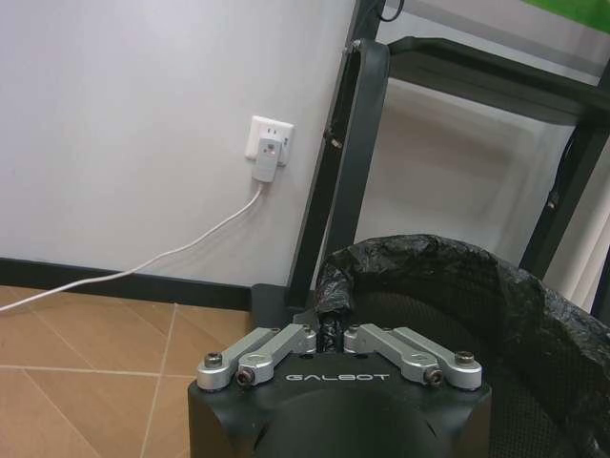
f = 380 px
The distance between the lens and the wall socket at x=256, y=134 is 736mm.
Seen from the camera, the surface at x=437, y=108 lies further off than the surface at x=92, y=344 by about 140mm.
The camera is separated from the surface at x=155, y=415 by 551mm.
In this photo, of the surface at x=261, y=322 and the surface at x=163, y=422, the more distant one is the surface at x=261, y=322.
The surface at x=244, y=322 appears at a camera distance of 827mm.
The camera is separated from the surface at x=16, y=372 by 566mm.
